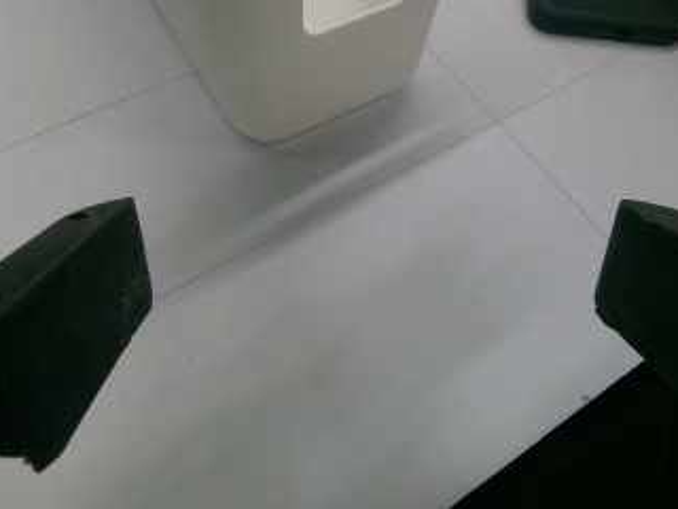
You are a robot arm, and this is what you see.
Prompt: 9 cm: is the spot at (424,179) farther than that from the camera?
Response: Yes.

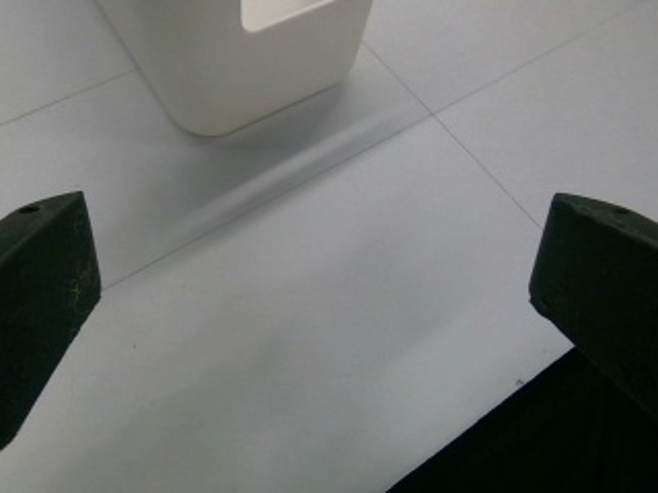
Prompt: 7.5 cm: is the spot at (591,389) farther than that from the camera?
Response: Yes.

